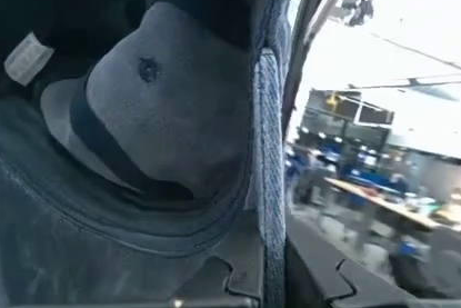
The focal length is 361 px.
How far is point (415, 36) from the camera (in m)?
4.145
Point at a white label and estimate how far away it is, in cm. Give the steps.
Position in the image: (28, 61)
Edge pixels: (11, 78), (42, 43)
Size in pixels = √((42 - 11)² + (78 - 43)²) = 47 px
True size ≈ 2.4 cm
Depth = focal length × true size / size in pixels = 361 × 2.4 / 47 = 18.4 cm
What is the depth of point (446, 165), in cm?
437.2
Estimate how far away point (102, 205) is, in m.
0.171
